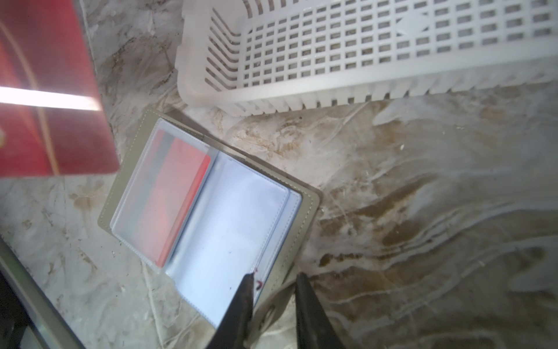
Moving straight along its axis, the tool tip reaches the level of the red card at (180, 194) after 6 centimeters.
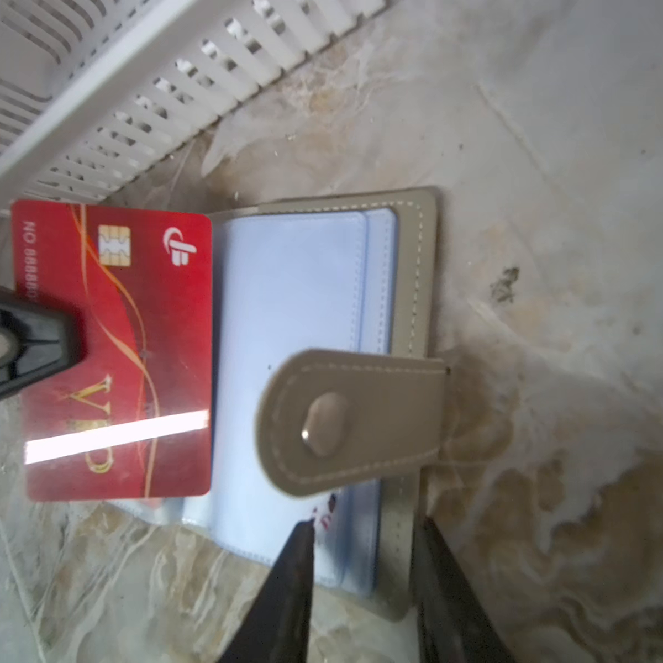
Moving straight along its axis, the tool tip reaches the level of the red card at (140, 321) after 4 centimeters.
